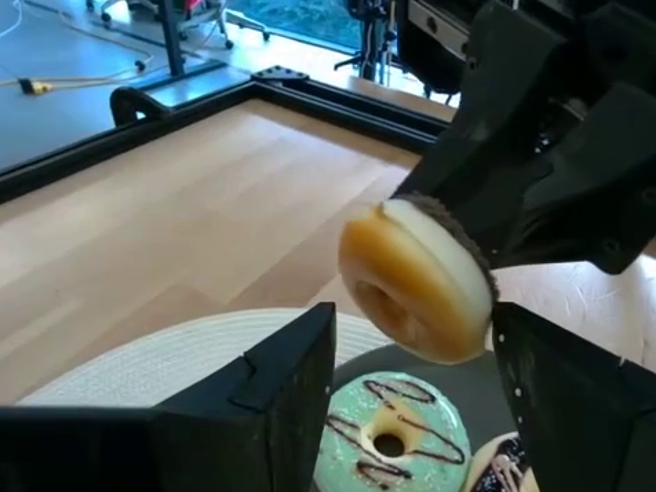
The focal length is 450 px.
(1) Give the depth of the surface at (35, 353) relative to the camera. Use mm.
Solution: Looks like 300mm.
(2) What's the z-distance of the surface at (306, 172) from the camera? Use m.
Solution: 0.519m from the camera.
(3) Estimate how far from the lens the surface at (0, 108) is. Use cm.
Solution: Roughly 289.2cm.
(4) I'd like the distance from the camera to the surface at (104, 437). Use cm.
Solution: It's about 3.5cm away.
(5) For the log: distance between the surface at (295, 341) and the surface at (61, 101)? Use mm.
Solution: Around 3561mm.
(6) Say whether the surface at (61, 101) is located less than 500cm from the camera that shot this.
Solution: yes
